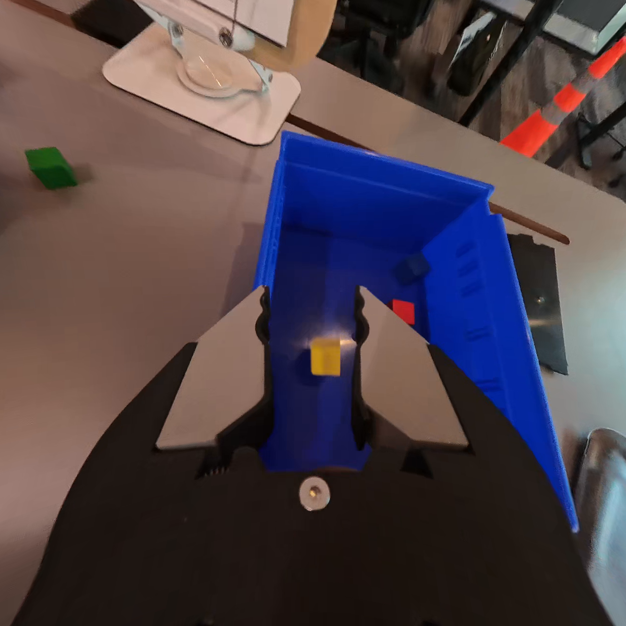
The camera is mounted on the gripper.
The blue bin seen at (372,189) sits 0.268 m from the camera.
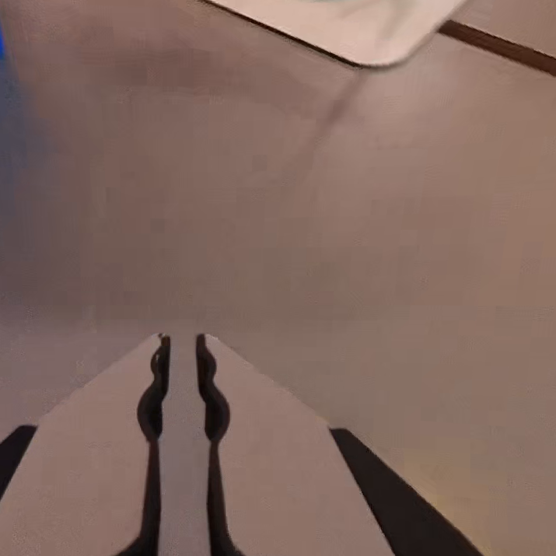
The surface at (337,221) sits 0.311 m from the camera.
